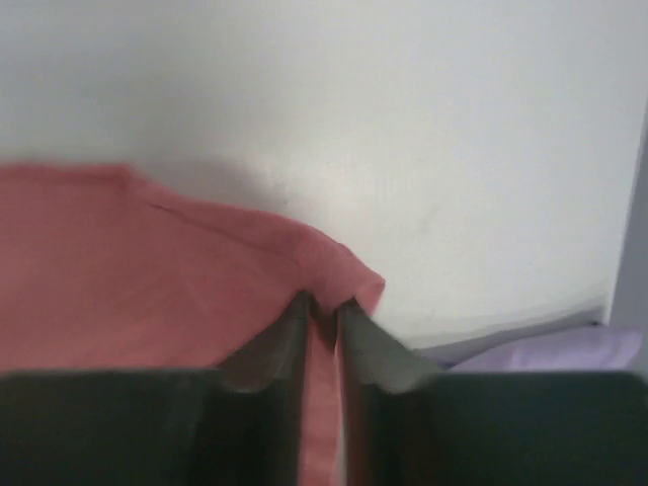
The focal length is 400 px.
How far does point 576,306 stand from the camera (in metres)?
0.323

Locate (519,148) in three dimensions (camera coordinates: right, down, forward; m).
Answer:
(0.126, -0.065, 0.254)

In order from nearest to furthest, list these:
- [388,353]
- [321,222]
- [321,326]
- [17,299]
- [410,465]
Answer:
[410,465], [388,353], [321,326], [17,299], [321,222]

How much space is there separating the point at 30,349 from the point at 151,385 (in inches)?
7.42

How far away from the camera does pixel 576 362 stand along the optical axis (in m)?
0.311

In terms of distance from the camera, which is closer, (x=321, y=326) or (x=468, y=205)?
(x=321, y=326)

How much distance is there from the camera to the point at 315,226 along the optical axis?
219mm

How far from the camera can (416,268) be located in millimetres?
253

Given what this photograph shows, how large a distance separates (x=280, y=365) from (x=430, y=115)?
0.189 m

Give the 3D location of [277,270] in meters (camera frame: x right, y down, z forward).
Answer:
(-0.022, 0.010, 0.186)

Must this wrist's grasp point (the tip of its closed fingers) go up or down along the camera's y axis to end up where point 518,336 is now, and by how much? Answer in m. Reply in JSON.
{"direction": "down", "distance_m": 0.052}

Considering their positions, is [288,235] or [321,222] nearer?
[288,235]

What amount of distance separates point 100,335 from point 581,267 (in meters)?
0.336

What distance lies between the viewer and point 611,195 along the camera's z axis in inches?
11.75

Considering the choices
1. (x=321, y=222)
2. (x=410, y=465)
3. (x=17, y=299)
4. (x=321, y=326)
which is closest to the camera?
(x=410, y=465)

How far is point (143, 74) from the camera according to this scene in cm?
16.9

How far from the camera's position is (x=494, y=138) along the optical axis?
0.802 feet

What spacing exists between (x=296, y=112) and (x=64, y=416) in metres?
0.184

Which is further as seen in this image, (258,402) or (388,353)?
(388,353)

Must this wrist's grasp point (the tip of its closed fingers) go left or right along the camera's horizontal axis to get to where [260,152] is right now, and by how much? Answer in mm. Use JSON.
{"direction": "left", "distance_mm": 31}

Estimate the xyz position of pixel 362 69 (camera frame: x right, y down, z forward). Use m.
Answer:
(0.019, -0.092, 0.202)

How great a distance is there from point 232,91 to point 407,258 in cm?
14.0

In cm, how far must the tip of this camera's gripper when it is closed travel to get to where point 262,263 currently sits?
4.7

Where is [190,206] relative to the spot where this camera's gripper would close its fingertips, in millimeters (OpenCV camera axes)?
(-59, -37, 29)

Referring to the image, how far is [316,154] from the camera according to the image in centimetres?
20.7

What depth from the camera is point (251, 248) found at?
0.603 ft

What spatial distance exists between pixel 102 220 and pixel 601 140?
0.319 meters
